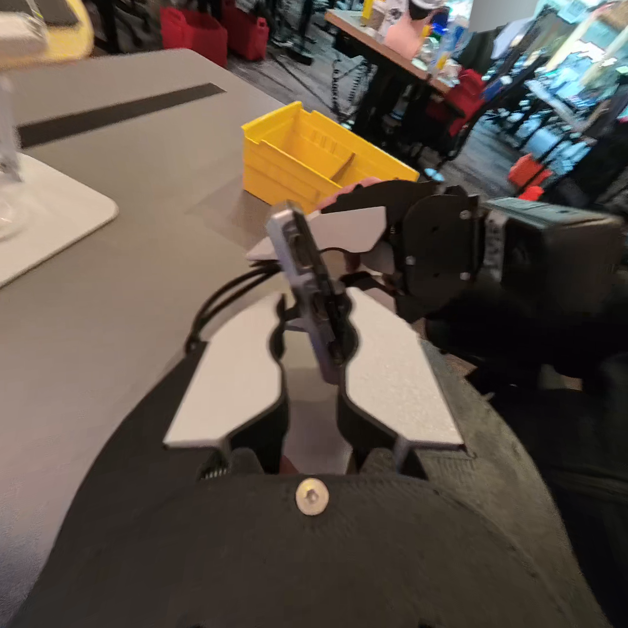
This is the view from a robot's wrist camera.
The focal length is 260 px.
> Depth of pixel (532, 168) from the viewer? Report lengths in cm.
around 352.9 centimetres
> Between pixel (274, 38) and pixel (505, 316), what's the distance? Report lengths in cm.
around 449.8 centimetres
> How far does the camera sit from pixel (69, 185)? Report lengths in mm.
around 354 millimetres
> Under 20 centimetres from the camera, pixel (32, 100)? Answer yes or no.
no
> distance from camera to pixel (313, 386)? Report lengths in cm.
around 32.5 centimetres
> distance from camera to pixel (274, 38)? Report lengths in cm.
around 320.4 centimetres
